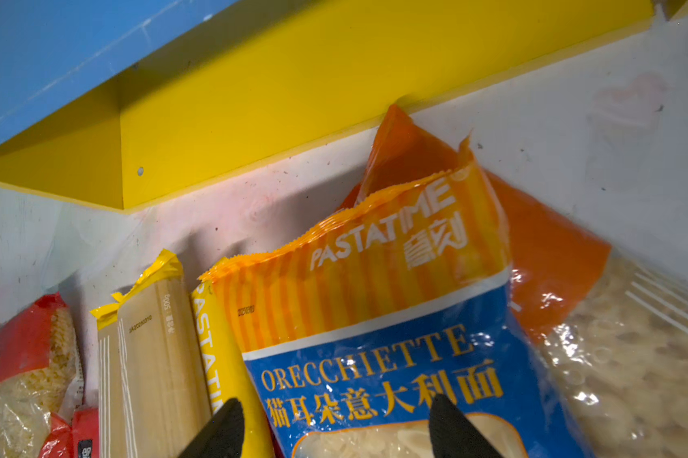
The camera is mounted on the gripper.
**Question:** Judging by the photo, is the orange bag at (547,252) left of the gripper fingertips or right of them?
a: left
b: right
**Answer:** b: right

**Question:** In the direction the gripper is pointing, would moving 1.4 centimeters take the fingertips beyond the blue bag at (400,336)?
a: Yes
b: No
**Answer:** b: No

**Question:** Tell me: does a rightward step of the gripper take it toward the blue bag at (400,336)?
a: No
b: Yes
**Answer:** b: Yes

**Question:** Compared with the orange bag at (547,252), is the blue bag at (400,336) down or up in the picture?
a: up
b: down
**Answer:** b: down

